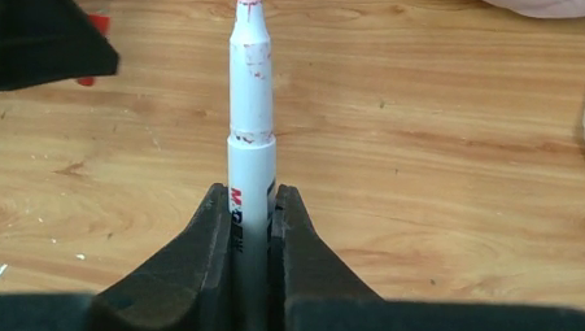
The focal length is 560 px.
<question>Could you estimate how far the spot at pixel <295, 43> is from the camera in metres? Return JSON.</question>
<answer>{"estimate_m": 0.455}</answer>
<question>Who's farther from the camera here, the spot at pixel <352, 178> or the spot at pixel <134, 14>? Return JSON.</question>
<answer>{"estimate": "spot at pixel <134, 14>"}</answer>
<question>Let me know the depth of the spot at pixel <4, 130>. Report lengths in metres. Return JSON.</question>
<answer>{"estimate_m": 0.454}</answer>
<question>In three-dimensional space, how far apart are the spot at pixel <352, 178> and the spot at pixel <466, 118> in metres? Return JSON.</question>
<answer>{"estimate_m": 0.098}</answer>
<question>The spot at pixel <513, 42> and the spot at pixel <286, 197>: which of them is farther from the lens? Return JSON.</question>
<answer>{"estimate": "spot at pixel <513, 42>"}</answer>
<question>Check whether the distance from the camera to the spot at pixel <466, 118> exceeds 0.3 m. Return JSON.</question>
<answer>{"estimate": true}</answer>
